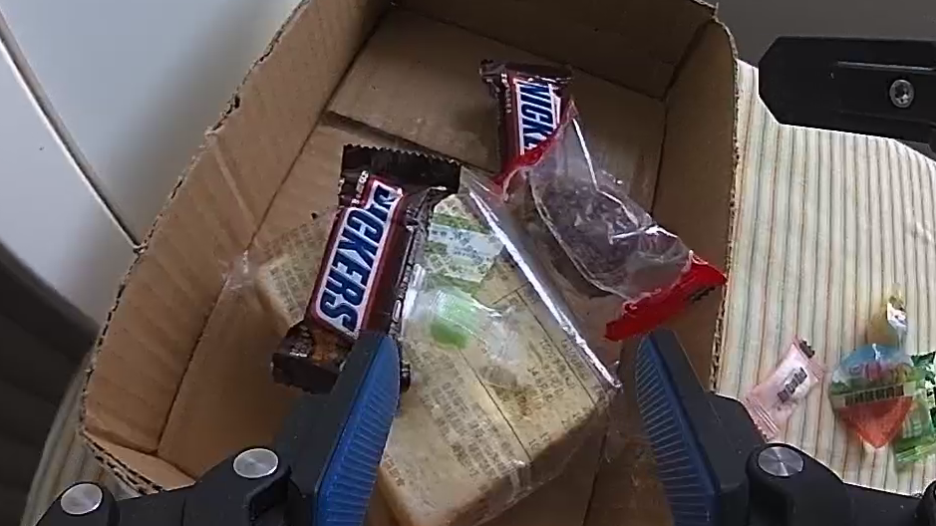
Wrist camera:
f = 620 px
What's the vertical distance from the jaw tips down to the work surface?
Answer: I'd estimate 9.7 cm.
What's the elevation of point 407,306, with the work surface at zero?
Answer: Its height is 5.5 cm.
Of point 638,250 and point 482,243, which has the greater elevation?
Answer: Point 638,250 is higher.
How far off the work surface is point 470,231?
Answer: It's 3.3 cm up.
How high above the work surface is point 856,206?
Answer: It's 0.0 cm up.
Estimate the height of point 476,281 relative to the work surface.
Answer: It's 3.5 cm up.
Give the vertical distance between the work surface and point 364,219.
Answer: Its height is 5.8 cm.
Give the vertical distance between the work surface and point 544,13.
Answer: Its height is 2.5 cm.
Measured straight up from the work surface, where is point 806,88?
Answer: Its height is 15.0 cm.
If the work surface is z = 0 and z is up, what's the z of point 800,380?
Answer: Its height is 0.0 cm.
